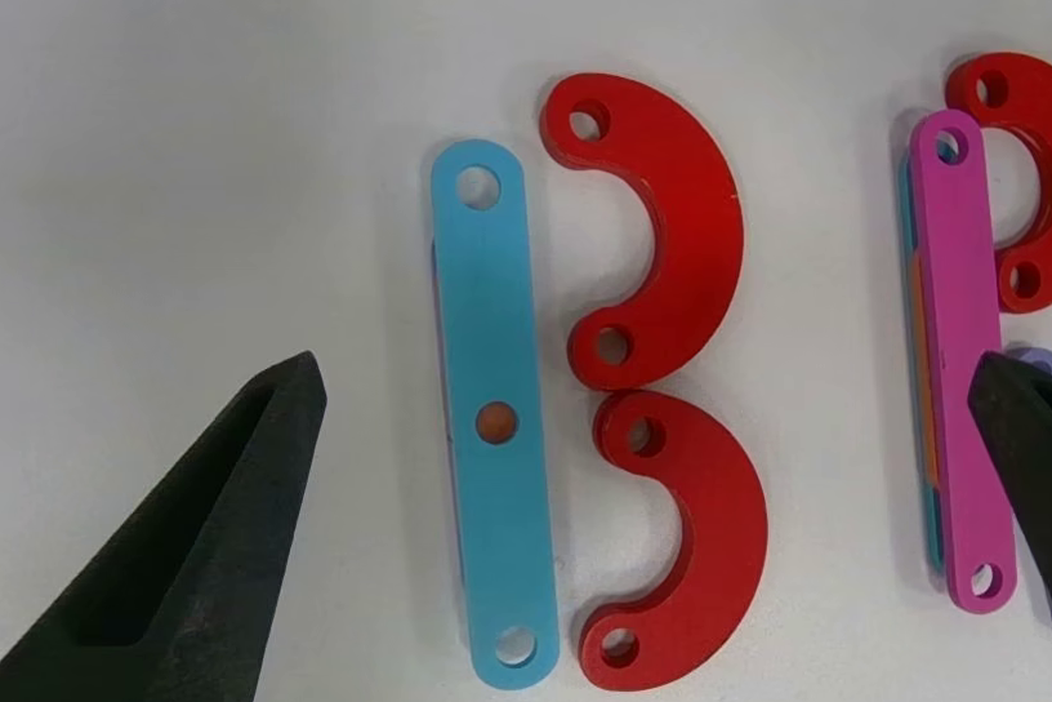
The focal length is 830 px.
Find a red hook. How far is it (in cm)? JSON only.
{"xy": [651, 145], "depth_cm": 19.2}
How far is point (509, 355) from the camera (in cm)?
18.2
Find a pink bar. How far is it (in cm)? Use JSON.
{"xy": [949, 183], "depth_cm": 20.9}
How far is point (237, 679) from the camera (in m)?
0.089
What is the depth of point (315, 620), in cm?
18.5
